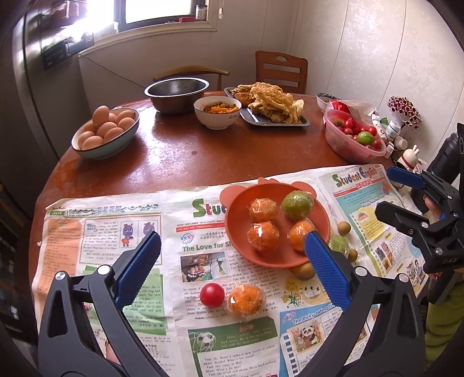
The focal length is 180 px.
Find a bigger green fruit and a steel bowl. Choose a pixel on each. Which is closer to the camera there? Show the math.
Bigger green fruit: pixel (297, 204), depth ≈ 23.5 cm
Steel bowl: pixel (177, 98), depth ≈ 39.6 cm
Comparison: 23.5 < 39.6
Closer: bigger green fruit
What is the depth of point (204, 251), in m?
0.22
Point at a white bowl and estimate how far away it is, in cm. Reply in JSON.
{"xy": [213, 121], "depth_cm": 38.0}
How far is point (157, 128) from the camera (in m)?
0.41
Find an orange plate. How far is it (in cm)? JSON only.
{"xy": [235, 197], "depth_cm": 25.5}
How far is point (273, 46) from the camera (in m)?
1.03
